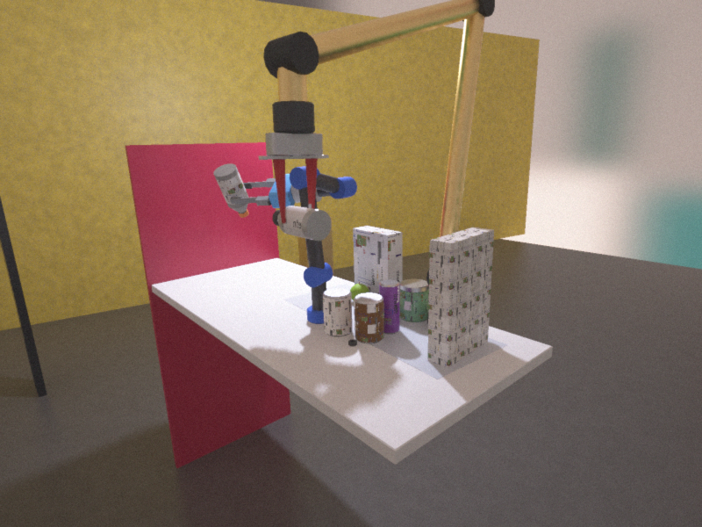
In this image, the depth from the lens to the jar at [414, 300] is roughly 118.2 centimetres.
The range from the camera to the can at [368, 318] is 106.1 centimetres.
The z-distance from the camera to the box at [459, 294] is 93.5 centimetres.
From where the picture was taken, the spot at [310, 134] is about 72.7 centimetres away.
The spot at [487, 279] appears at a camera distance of 102.0 centimetres.
